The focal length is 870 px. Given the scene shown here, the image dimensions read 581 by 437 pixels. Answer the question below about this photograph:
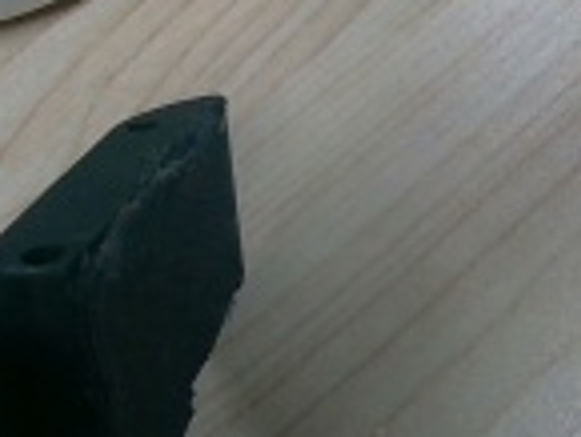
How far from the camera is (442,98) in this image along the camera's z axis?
113mm

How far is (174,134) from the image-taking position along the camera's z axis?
0.284 ft

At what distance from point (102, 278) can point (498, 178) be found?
56 mm

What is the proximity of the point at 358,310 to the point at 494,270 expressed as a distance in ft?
0.056

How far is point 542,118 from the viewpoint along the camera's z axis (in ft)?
0.360

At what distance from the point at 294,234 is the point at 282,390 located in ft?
0.063

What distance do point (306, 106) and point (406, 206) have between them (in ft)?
0.065

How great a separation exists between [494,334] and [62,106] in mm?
65

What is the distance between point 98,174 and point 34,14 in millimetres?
58

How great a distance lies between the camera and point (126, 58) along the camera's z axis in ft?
0.408

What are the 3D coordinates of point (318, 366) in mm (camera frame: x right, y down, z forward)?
(4, 17, 103)

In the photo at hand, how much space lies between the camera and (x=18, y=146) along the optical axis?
12.2 centimetres

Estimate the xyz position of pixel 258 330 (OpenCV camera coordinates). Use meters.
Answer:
(-0.003, 0.013, 0.106)

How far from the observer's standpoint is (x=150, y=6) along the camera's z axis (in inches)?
5.00

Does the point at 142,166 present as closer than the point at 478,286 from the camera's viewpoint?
Yes

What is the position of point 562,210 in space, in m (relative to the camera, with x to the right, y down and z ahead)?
(0.034, -0.001, 0.104)

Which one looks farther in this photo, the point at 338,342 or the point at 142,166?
the point at 338,342

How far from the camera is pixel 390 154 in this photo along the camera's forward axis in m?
0.112

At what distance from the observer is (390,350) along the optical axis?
102mm

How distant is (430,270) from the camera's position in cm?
10.4
